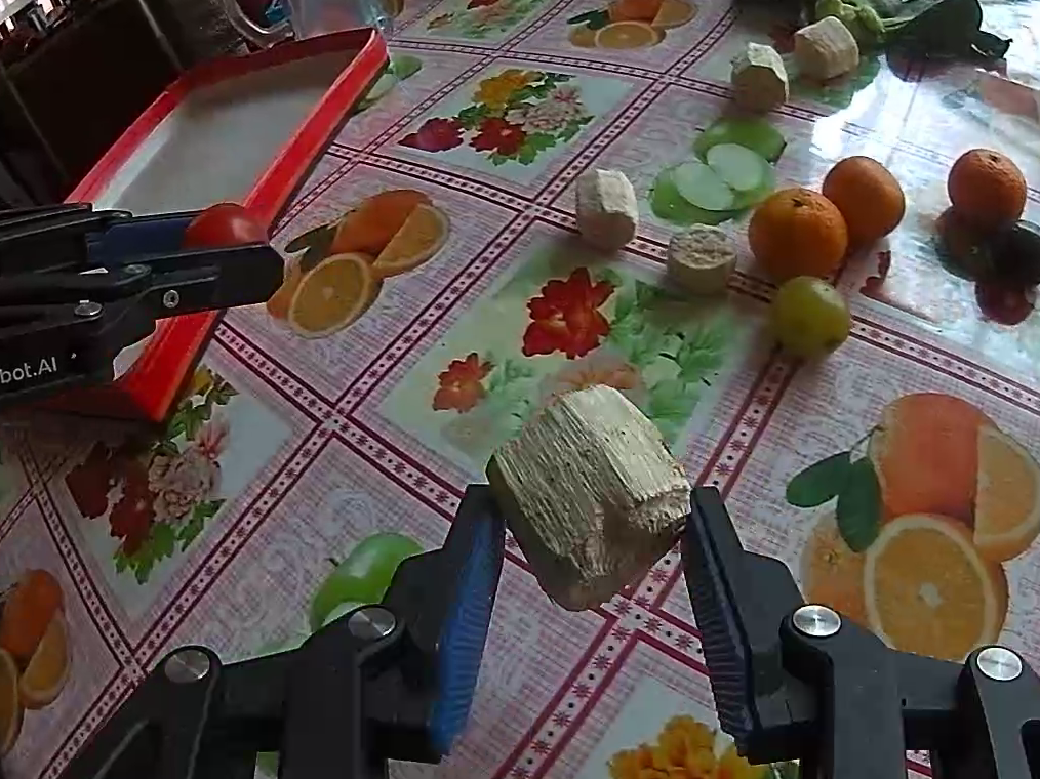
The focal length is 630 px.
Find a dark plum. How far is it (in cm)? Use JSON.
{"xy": [1021, 251], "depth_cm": 20.1}
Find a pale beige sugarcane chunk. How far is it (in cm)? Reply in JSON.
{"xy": [590, 494], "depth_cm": 10.7}
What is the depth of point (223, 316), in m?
0.258
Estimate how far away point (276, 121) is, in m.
0.371
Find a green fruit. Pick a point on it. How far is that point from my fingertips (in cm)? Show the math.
Where the fingertips would meet: pixel (593, 513), depth ≈ 12.9 cm
Green fruit: pixel (810, 315), depth ≈ 19.2 cm
Forward = object depth − fingertip depth = 19.2 − 12.9 = 6.3 cm
Right of the fingertips ≈ 6.9 cm
Down from the fingertips ≈ -4.4 cm
Straight-line distance = √(forward² + right² + down²) = √(6.3² + 6.9² + (-4.4)²) = 10.3 cm
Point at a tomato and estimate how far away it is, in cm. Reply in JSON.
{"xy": [226, 228], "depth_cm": 17.2}
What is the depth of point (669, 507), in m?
0.107
